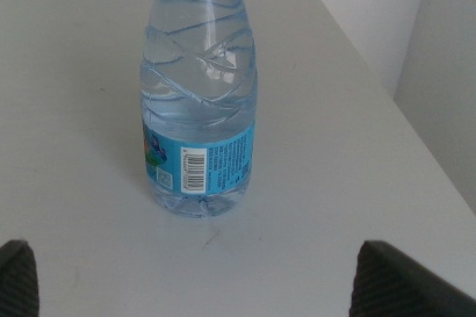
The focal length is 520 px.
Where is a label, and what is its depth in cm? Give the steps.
Position in the image: (194, 168)
Edge pixels: (145, 160), (251, 158)
Size in pixels = sqrt((251 - 145)^2 + (160 - 158)^2) = 106 px
True size ≈ 6.1 cm
Distance = focal length * true size / size in pixels = 520 * 6.1 / 106 = 29.9 cm
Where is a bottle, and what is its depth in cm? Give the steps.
Position in the image: (199, 71)
Edge pixels: (141, 71), (255, 71)
Size in pixels = 255 - 141 = 114 px
True size ≈ 6.1 cm
Distance = focal length * true size / size in pixels = 520 * 6.1 / 114 = 27.8 cm
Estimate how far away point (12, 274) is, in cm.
10.1
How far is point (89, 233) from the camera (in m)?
0.312
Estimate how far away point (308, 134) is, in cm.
39.2
